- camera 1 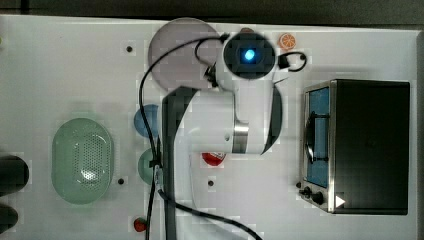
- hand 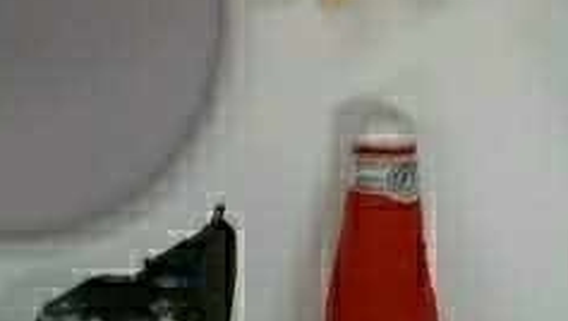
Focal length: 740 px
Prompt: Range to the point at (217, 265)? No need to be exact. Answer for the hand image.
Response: 13cm

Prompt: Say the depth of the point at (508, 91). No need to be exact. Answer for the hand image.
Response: 39cm

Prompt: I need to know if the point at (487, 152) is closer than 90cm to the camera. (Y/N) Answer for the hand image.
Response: Y

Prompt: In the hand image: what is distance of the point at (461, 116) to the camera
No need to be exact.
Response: 39cm

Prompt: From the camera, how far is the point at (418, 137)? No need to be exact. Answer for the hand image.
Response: 39cm

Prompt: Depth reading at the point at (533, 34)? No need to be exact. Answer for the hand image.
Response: 39cm

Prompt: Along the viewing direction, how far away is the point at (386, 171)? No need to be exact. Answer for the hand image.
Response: 36cm

